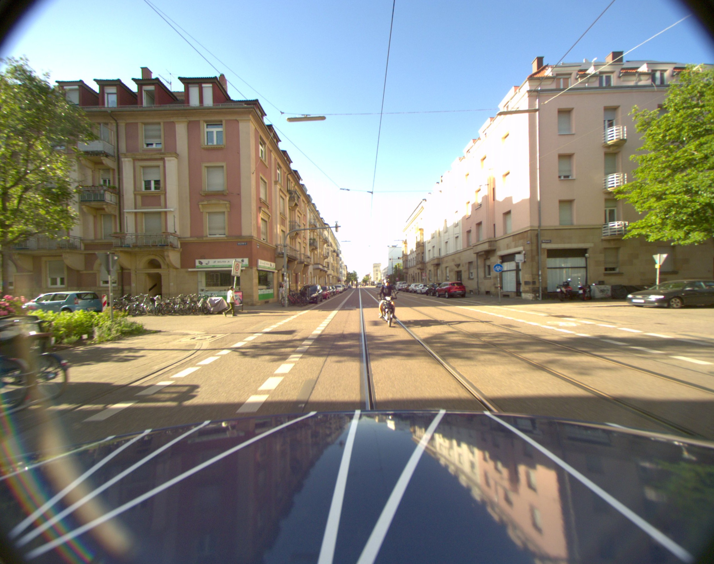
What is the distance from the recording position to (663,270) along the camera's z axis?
18010 mm

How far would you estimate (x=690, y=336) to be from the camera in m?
6.92

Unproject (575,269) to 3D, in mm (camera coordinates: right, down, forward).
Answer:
(15715, -1085, 18179)

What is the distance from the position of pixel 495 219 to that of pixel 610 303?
10241 mm

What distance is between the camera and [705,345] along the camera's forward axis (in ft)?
19.9

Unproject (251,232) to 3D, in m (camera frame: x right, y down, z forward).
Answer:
(-7.64, -3.76, 17.97)

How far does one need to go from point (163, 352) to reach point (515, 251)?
2242 cm

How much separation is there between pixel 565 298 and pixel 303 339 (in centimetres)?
1788

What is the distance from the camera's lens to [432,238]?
40113mm

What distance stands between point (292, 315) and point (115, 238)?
14.4 metres

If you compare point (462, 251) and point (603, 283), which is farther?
point (462, 251)

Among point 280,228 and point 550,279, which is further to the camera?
point 280,228

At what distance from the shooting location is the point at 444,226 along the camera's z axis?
119 feet

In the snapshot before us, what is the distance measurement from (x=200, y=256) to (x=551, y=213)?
2522 cm

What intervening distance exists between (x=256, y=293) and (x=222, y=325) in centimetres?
789

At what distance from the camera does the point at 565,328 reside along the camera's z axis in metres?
8.26

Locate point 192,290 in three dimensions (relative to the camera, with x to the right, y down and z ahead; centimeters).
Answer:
(-1192, 45, 1807)

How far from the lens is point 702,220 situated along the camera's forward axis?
13.0 meters

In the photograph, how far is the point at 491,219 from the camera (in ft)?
73.3

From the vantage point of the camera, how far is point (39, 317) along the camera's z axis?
8.22 m

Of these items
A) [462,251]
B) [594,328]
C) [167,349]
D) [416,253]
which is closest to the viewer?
[167,349]

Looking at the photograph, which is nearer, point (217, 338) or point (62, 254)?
point (217, 338)

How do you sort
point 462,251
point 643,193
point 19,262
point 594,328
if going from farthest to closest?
point 462,251
point 19,262
point 643,193
point 594,328
